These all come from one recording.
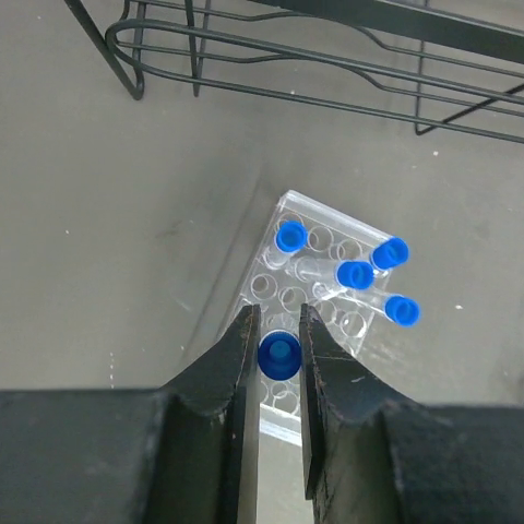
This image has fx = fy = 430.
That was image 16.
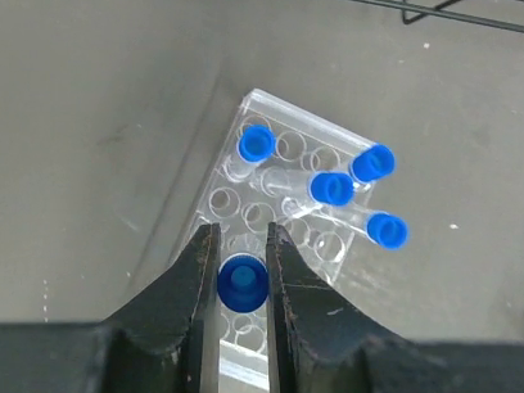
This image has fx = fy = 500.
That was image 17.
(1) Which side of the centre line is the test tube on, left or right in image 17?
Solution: right
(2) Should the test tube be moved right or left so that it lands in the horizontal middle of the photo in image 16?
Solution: left
